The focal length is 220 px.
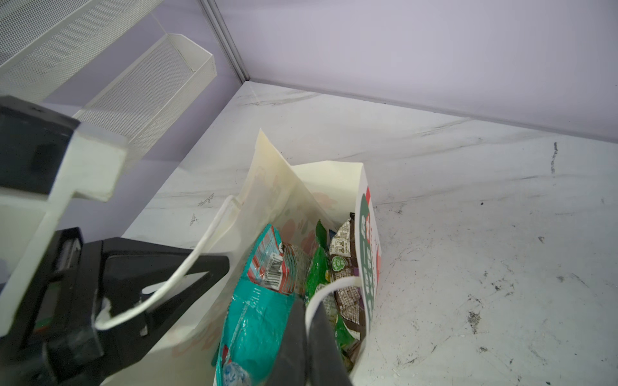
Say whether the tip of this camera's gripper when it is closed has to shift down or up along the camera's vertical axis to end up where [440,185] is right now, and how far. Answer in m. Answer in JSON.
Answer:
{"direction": "up", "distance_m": 0.053}

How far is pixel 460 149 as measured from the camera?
1.501 feet

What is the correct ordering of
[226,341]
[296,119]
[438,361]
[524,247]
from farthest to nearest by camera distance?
[296,119]
[524,247]
[438,361]
[226,341]

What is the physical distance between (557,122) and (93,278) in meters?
0.72

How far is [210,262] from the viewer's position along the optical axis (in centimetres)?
17.0

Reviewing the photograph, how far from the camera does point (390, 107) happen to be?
557 millimetres

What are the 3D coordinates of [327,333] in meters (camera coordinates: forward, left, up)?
(0.072, -0.007, -0.046)

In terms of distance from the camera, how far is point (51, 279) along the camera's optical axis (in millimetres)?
117

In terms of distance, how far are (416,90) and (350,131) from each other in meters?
0.18

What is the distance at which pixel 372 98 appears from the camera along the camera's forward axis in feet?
1.96

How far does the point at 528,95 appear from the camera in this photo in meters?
0.42

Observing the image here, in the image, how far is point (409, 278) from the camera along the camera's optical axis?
1.211 ft

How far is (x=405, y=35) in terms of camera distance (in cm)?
44.9

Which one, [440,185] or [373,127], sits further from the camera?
[373,127]

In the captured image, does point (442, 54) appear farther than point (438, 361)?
Yes

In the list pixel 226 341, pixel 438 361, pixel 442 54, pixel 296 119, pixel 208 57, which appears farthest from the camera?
pixel 296 119

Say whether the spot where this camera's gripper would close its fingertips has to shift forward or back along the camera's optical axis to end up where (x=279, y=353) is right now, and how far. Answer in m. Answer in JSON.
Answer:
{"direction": "back", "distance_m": 0.029}

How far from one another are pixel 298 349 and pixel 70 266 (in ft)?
0.51

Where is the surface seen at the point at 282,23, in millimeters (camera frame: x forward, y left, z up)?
(571, 60, 402)

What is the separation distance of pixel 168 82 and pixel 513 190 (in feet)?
2.65

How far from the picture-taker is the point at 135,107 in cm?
52.7

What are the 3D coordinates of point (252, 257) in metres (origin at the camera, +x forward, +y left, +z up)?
(0.193, 0.047, -0.059)

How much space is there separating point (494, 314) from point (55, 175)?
487 millimetres

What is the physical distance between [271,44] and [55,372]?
0.72m

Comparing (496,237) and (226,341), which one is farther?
(496,237)

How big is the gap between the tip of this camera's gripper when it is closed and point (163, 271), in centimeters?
10.5

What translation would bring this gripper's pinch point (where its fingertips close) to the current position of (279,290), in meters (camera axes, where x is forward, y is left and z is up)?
(0.099, 0.022, -0.037)
